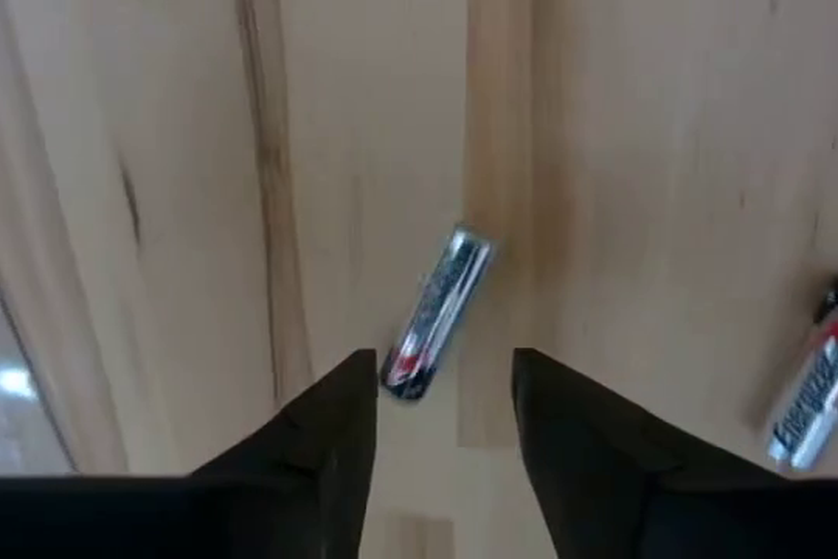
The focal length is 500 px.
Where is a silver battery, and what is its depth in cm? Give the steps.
Location: (435, 312)
Opposite edges: (395, 396), (475, 235)
Apparent size = √((475 − 395)² + (396 − 235)²) = 180 px
Actual size ≈ 5.1 cm
Depth = focal length × actual size ÷ apparent size = 500 × 5.1 ÷ 180 = 14.2 cm
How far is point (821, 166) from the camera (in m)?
0.113
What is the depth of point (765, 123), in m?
0.111
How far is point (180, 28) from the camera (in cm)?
11.9
